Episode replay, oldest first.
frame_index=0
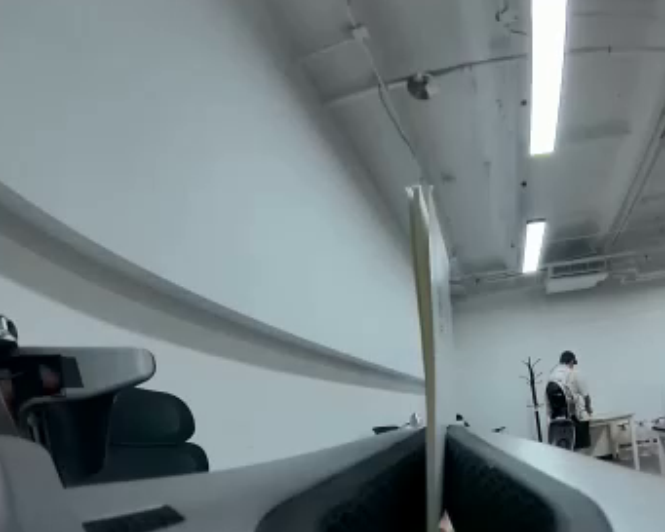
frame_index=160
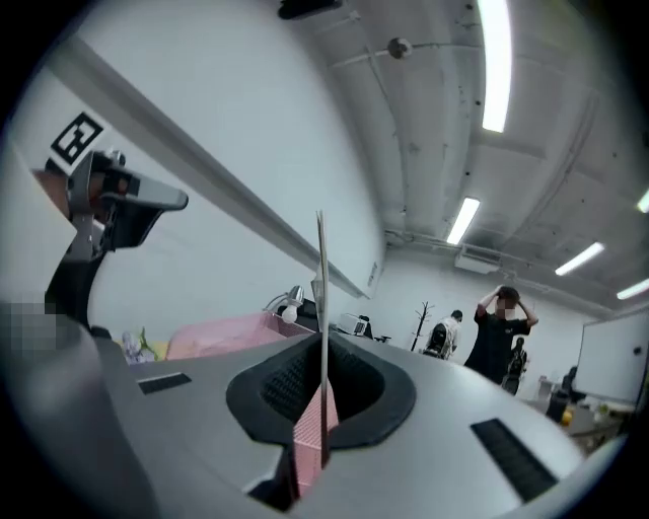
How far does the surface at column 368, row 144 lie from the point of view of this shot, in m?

1.87

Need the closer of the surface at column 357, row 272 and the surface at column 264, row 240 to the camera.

surface at column 264, row 240

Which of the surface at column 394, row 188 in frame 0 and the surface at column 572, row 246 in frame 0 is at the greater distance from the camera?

surface at column 572, row 246 in frame 0

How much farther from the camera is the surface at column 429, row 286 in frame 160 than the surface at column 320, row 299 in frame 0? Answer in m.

1.72

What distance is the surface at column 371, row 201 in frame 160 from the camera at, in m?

2.53

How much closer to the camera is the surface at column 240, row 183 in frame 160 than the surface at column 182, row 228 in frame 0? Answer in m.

0.31

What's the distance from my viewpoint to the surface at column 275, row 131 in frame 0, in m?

1.62

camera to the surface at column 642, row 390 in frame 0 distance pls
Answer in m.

2.64

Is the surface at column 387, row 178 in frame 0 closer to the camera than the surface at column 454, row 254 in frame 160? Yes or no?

yes

